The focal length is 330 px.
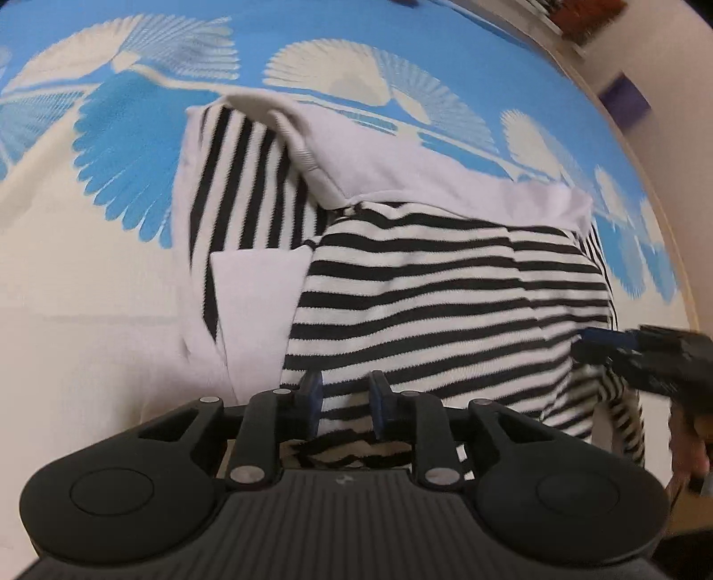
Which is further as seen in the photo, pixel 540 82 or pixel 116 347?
pixel 540 82

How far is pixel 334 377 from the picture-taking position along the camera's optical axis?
159mm

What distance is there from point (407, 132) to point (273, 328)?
226 millimetres

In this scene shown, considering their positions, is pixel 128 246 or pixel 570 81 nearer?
pixel 128 246

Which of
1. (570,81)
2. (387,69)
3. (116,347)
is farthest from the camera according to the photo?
(570,81)

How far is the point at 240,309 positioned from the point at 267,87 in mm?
198

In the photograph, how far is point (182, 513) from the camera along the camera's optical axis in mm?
45

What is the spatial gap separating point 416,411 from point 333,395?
0.070 meters

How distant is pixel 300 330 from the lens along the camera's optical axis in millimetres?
163

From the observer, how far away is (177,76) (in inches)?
7.87

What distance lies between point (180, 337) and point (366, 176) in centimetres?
14.3

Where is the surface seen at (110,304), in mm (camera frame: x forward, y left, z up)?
(141, 125, -3)

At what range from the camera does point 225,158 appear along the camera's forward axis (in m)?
0.176

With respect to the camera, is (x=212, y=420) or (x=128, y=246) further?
(x=128, y=246)

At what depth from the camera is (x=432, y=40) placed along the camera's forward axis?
0.407 meters

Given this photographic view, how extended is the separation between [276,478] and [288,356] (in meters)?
0.099

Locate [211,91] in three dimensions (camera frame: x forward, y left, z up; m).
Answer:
(0.209, 0.110, 0.164)

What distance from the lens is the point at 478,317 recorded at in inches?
7.73

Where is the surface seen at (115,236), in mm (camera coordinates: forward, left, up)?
(152, 133, 36)

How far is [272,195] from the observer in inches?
7.28

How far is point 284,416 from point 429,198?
0.174 m

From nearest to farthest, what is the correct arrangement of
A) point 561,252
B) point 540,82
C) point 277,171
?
point 277,171
point 561,252
point 540,82

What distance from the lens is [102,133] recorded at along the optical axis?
16.1 cm
